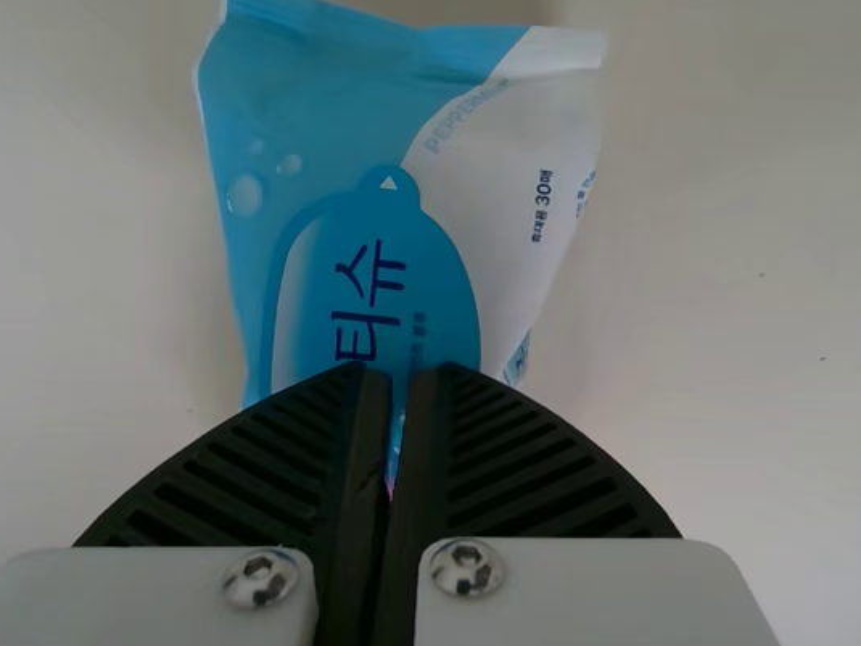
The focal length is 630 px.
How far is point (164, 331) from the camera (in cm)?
18.3
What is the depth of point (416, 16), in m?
0.153
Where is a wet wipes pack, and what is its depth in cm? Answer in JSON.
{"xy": [403, 169], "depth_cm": 12.1}
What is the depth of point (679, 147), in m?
0.164
